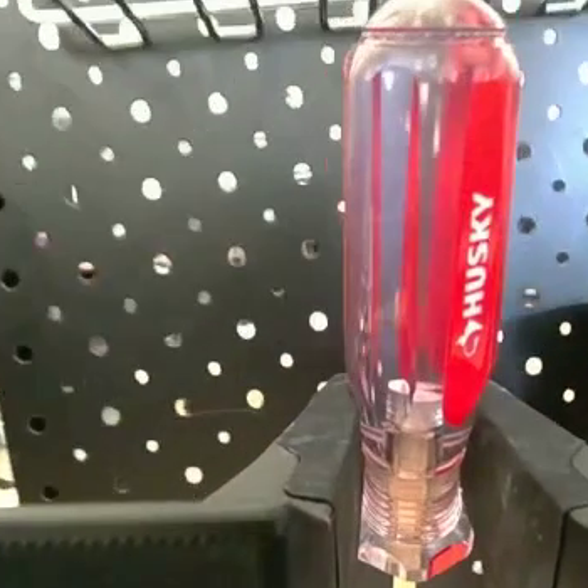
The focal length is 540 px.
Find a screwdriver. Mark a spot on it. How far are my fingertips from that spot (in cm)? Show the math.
Where the fingertips would meet: pixel (409, 394), depth ~ 10.9 cm
Screwdriver: pixel (430, 69), depth ~ 6.4 cm
Forward = object depth - fingertip depth = 6.4 - 10.9 = -4.5 cm
Right of the fingertips ~ -0.2 cm
Down from the fingertips ~ -4.6 cm
Straight-line distance = sqrt(forward**2 + right**2 + down**2) = sqrt((-4.5)**2 + (-0.2)**2 + (-4.6)**2) = 6.4 cm
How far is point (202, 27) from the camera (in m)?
0.175
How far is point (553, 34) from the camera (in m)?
0.182
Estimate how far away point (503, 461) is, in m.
0.075
